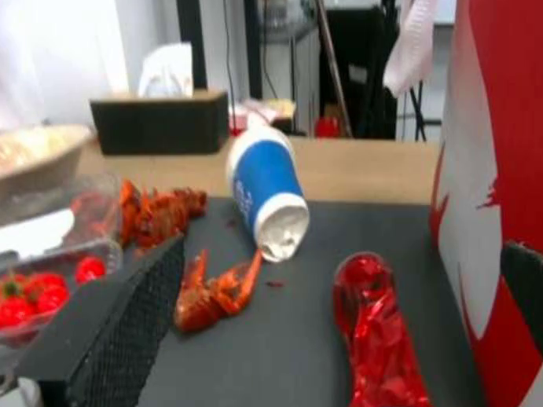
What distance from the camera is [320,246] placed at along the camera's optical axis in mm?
441

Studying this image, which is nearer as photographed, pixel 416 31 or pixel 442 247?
pixel 416 31

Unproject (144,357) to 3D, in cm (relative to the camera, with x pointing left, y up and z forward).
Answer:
(3.1, -2.8, 9.5)

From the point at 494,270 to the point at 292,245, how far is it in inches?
9.17

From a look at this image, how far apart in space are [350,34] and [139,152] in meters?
2.134

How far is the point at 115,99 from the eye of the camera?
723mm

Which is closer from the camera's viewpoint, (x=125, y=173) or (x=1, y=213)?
(x=1, y=213)

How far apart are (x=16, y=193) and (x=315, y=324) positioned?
16.08 inches

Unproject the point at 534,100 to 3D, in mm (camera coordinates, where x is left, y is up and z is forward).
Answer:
(-129, 38, 176)

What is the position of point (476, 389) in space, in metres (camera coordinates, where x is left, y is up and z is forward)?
(-0.149, -0.102, 0.259)

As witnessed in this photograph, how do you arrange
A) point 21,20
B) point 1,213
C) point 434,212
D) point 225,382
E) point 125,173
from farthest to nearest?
point 21,20 > point 125,173 > point 1,213 > point 434,212 > point 225,382

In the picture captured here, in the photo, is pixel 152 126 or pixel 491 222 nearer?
pixel 491 222

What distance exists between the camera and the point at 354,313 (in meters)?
0.283

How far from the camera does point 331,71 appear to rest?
99.74 inches

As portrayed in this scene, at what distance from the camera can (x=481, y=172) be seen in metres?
0.235

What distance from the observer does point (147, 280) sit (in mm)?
98

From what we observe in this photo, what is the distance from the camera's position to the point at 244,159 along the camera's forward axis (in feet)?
1.520

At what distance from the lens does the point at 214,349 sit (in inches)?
12.76

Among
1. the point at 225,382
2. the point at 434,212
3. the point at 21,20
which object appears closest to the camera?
the point at 225,382

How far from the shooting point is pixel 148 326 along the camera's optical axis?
98 millimetres

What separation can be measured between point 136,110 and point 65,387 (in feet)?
2.287

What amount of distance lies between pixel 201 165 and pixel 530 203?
0.576 m

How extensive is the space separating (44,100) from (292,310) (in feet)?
2.381
